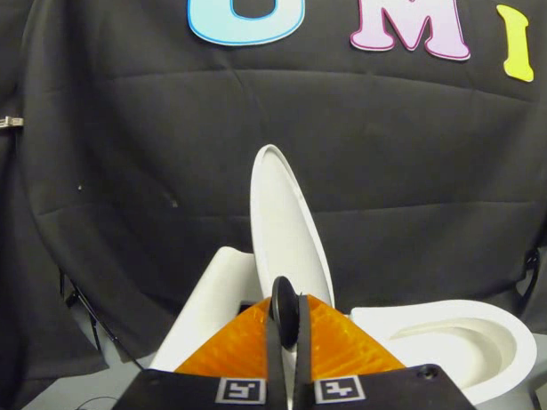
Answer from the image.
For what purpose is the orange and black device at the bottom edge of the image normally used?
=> It is normally used to grip and manipulate objects.
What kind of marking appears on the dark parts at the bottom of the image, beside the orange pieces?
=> Black-and-white square fiducial markers
depth from camera for the white tank at (213, 306)
Tell me briefly.
=> It's 14.7 inches away.
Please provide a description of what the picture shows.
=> The picture shows a gripper with orange fingers in front of a white toilet with its lid raised, set against a dark cloth backdrop bearing colourful letters.
